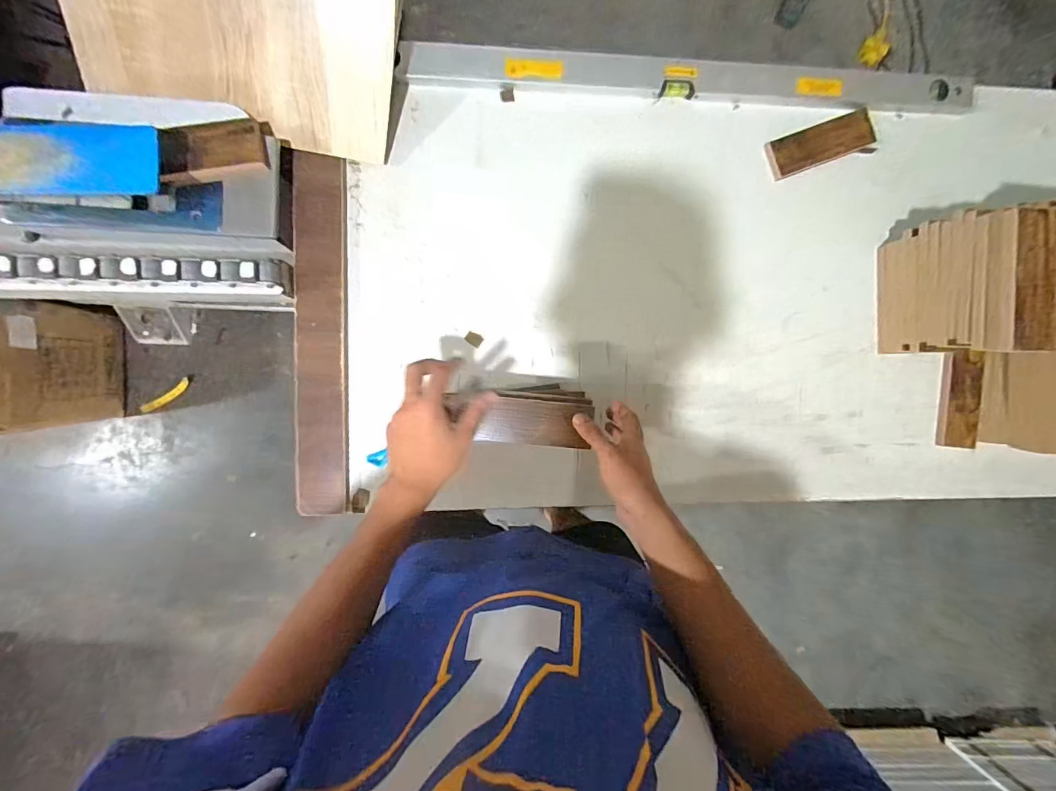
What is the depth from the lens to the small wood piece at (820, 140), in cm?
72.0
